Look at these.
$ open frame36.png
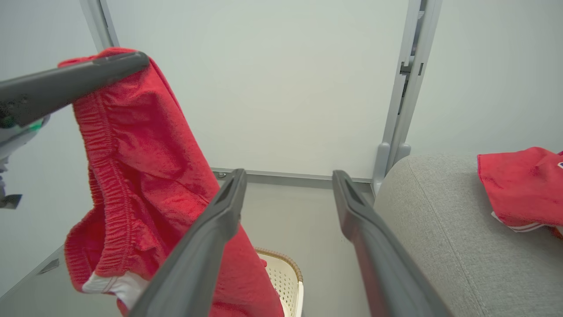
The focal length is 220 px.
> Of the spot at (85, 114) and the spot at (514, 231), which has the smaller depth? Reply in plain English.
The spot at (85, 114), by the look of it.
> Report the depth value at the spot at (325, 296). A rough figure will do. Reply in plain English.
I'd say 52 centimetres.
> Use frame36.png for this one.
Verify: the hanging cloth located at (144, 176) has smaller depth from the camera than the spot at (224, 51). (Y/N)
Y
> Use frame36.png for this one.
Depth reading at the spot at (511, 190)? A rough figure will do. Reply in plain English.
It's roughly 25 centimetres from the lens.
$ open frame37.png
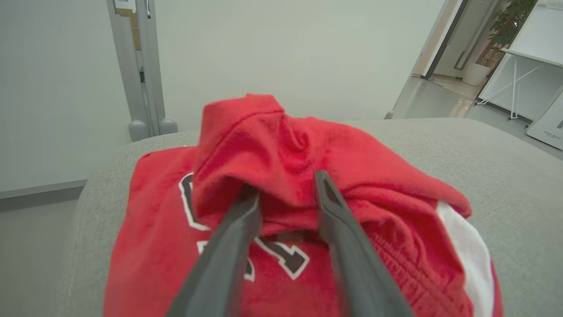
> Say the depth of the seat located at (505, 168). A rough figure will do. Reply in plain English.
Depth: 38 centimetres.
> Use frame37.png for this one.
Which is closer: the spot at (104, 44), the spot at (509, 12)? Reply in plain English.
The closer one is the spot at (104, 44).
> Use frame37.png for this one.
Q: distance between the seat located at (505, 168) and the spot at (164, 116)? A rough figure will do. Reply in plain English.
73 centimetres or so.
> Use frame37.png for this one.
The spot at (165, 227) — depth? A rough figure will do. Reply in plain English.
Roughly 10 centimetres.
